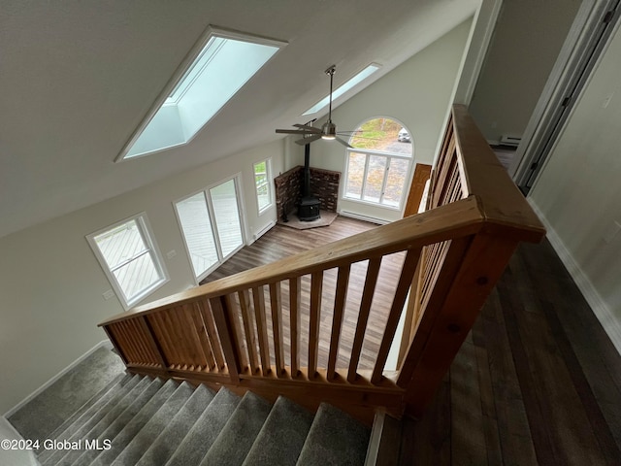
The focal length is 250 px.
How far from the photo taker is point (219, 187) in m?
5.24

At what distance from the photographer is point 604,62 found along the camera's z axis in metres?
1.87

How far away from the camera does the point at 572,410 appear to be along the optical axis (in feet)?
3.51

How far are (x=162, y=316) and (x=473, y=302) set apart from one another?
1977 mm

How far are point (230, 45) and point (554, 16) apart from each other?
4256 mm

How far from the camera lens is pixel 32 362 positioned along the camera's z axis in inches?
115

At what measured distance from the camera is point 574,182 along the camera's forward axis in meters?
1.94

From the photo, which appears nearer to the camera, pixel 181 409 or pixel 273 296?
pixel 273 296

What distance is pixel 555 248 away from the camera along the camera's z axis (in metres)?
2.03

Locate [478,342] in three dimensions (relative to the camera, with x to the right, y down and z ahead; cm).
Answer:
(91, 59, 136)

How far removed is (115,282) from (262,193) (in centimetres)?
363

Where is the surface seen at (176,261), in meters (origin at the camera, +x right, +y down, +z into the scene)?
(-2.35, 0.50, 4.39)

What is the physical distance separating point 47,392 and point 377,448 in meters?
4.19

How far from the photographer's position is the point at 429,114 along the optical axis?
5551 millimetres

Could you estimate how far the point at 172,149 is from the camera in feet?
8.89

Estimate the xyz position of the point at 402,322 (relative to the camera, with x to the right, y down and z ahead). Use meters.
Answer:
(0.68, 0.66, 1.86)

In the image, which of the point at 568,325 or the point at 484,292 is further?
the point at 568,325

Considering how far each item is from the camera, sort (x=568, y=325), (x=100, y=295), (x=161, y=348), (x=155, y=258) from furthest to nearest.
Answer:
(x=155, y=258)
(x=100, y=295)
(x=161, y=348)
(x=568, y=325)

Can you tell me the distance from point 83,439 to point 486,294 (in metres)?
3.08

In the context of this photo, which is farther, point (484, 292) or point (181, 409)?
point (181, 409)

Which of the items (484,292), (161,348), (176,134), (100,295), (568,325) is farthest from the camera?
(100,295)

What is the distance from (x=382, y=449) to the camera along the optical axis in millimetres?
978

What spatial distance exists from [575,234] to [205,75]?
3254mm
